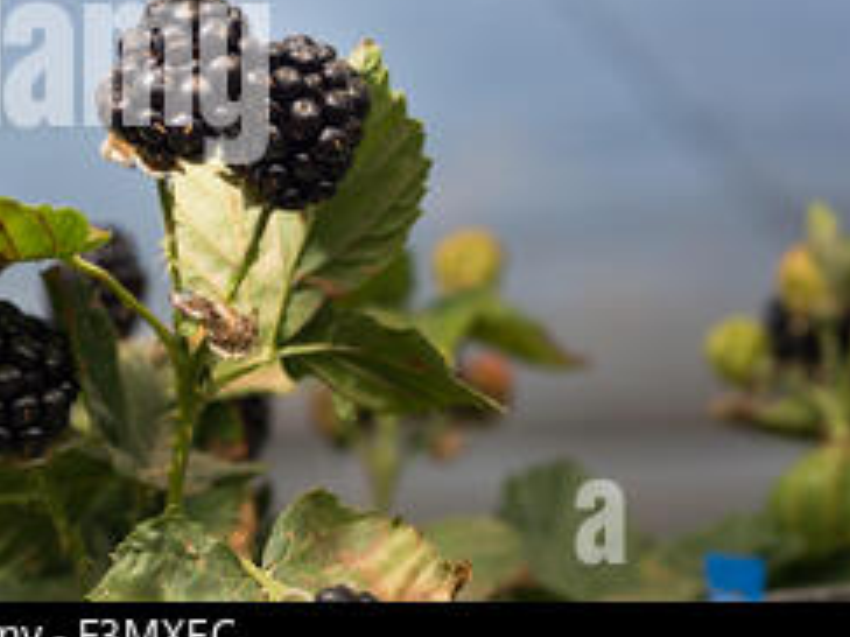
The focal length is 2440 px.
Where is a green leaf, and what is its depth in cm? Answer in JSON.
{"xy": [313, 232], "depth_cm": 36.9}
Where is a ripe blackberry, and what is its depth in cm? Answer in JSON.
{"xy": [176, 78], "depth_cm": 33.9}
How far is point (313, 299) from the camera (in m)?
0.368
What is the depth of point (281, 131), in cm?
34.1
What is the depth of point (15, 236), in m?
0.344
